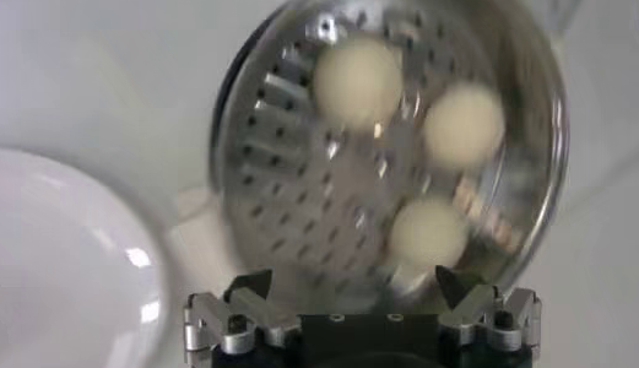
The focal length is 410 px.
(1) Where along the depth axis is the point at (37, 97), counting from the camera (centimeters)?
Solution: That's 40.5cm.
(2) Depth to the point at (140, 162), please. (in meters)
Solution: Maybe 0.444m.
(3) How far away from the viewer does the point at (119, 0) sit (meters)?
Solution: Somewhere near 0.412m.
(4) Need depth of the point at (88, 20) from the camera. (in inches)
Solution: 16.0in or so.
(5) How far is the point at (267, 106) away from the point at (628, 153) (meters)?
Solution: Somewhere around 0.608m.
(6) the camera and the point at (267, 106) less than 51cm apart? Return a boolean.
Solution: True
